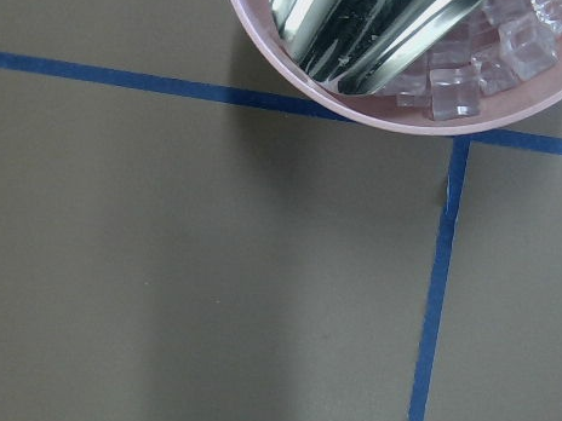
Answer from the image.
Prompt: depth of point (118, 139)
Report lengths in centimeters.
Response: 36.1

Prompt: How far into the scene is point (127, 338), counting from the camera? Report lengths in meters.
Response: 0.364

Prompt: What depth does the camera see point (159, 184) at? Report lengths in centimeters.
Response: 35.9

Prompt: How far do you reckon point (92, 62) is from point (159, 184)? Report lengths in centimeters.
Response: 8.8

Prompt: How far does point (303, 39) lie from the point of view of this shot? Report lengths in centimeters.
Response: 28.7

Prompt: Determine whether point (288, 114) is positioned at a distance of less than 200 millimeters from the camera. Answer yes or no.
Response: No.

